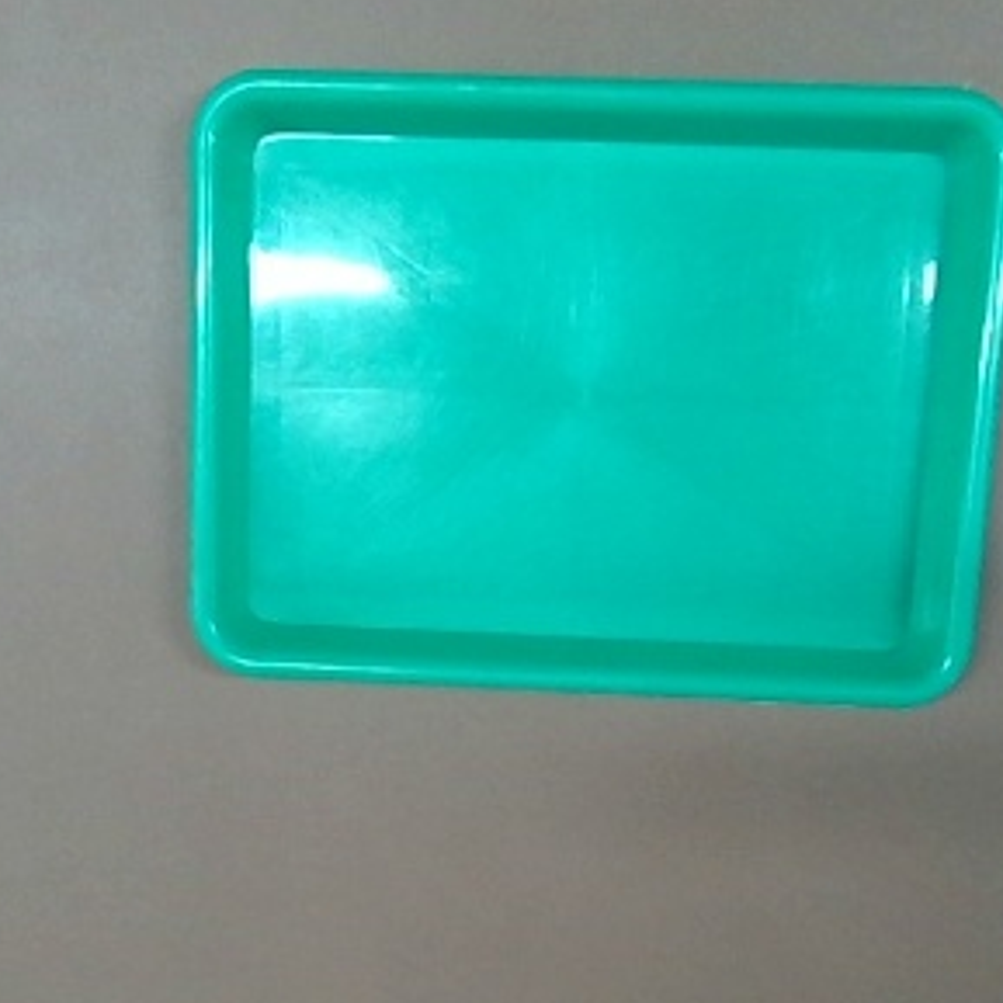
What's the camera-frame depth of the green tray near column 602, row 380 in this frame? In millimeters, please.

The camera is 584 millimeters from the green tray near column 602, row 380.

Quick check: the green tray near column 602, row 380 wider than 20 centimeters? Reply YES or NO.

YES.

